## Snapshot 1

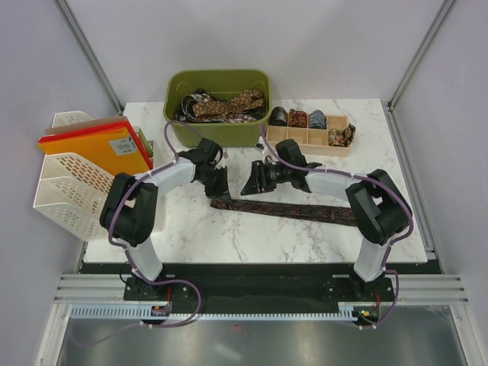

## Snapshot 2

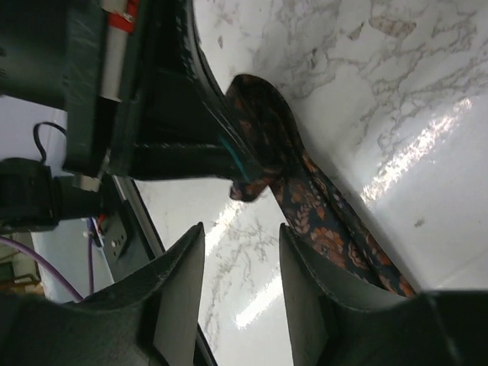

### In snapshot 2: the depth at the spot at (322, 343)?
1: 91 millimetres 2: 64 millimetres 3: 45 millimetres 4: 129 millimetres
2

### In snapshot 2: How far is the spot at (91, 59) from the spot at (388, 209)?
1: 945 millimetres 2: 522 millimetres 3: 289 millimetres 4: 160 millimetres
4

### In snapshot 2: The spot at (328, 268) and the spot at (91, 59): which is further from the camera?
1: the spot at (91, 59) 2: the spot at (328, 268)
1

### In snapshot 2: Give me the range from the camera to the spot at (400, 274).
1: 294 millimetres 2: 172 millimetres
2

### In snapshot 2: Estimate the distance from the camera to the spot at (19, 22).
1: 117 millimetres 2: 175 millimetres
1

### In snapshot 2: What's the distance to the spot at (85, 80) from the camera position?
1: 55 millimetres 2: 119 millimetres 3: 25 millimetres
2

